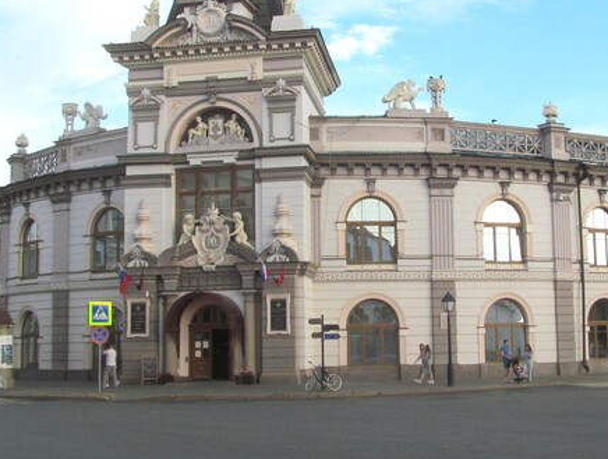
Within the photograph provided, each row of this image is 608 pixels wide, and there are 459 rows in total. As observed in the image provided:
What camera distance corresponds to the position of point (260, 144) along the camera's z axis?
35048 millimetres

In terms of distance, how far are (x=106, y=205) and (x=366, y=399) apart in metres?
16.2

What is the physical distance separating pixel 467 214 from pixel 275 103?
28.7 feet

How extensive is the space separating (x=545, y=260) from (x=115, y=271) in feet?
57.7

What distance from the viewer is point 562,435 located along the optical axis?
16596 mm

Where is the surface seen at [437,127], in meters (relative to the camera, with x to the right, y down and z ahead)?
(5.28, -4.04, 36.74)

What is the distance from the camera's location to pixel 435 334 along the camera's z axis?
3572 cm

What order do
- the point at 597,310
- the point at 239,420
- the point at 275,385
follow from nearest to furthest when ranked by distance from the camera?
the point at 239,420, the point at 275,385, the point at 597,310

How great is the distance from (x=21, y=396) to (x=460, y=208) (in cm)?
1739

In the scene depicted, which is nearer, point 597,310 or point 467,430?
point 467,430

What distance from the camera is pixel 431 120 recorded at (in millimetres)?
36745

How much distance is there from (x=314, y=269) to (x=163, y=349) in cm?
622

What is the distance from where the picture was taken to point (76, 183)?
133ft

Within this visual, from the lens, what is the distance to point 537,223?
3761cm

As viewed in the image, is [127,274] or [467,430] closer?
[467,430]

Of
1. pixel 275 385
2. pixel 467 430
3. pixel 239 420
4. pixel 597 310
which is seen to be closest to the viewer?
pixel 467 430

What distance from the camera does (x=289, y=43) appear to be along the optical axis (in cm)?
3471

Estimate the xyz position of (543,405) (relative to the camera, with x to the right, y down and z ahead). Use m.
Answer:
(6.18, 4.54, 23.94)

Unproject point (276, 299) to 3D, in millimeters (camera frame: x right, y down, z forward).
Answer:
(-948, 2474, 33627)

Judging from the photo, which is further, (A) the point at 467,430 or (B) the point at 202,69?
(B) the point at 202,69

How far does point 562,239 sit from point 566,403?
14643 mm

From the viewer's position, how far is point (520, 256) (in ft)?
123

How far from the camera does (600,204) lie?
3903cm
